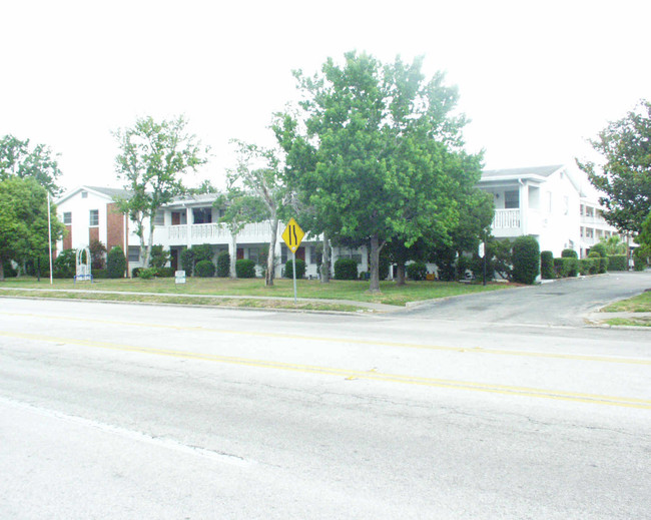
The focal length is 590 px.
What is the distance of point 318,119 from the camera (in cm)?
2383

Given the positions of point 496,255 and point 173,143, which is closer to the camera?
point 496,255

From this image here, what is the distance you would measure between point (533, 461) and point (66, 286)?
3575 cm

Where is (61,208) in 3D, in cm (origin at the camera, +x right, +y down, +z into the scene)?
(-2335, -452, 5253)

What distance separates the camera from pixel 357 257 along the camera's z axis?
40094 mm

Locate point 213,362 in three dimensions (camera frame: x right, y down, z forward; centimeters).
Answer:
(-186, 170, 987)

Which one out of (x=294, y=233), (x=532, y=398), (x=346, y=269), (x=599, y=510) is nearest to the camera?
(x=599, y=510)

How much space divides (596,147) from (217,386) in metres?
22.2

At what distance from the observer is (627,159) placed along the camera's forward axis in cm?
2430

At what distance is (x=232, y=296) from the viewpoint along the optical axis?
25.2 m

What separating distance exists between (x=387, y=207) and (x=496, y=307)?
5546 mm

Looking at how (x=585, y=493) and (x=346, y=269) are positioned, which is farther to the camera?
(x=346, y=269)

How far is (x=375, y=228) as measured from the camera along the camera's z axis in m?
23.6

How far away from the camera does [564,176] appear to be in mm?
40000

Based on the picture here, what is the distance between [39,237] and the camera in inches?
1756

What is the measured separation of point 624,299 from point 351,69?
1336 cm

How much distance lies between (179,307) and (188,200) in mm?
23709

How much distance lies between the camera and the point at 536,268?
102 ft

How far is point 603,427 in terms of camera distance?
19.2 ft

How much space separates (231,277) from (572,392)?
36.6 m

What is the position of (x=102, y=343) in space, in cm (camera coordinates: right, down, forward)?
(-465, 174, 1239)

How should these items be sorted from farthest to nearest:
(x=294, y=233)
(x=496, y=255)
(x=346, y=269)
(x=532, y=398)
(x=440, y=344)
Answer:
1. (x=346, y=269)
2. (x=496, y=255)
3. (x=294, y=233)
4. (x=440, y=344)
5. (x=532, y=398)

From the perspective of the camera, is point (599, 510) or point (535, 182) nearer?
point (599, 510)
